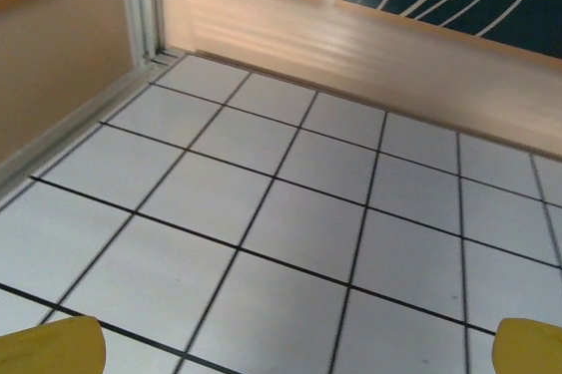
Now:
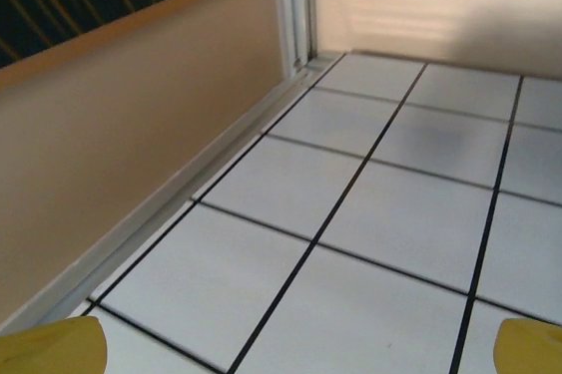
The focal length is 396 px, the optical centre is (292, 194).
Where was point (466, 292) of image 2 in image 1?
[236, 246]
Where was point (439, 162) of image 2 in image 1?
[241, 155]
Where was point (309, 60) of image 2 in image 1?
[157, 54]
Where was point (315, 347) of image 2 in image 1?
[125, 284]
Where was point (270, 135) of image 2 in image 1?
[108, 124]
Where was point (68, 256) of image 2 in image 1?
out of view
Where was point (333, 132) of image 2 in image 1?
[164, 125]
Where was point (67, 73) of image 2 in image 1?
out of view
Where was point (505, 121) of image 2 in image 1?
[296, 126]
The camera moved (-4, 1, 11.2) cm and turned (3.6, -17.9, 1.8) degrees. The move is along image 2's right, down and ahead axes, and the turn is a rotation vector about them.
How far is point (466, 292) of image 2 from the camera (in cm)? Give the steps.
In image 1: (236, 246)
Lens distortion: small
Corrected for the turn = (236, 246) rotated by (-3.6, 17.9, -1.8) degrees = (363, 272)
Parallax in x = 363 − 466 = -103 px
Pixels from centre = 363 − 292 = 71 px
Depth = (focal length × move right − pixels from centre × move ahead) ÷ parallax = (396 × (-4) − 71 × 11.2) ÷ (-103) = (-1584 − 795.2) ÷ (-103) = -2379.2 ÷ (-103) = 23.1 cm
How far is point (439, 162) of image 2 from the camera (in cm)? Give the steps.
In image 1: (241, 155)
Lens distortion: small
Corrected for the turn = (241, 155) rotated by (-3.6, 17.9, -1.8) degrees = (365, 180)
Parallax in x = 365 − 439 = -74 px
Pixels from centre = 365 − 292 = 73 px
Depth = (focal length × move right − pixels from centre × move ahead) ÷ parallax = (396 × (-4) − 73 × 11.2) ÷ (-74) = (-1584 − 817.6) ÷ (-74) = -2401.6 ÷ (-74) = 32.5 cm
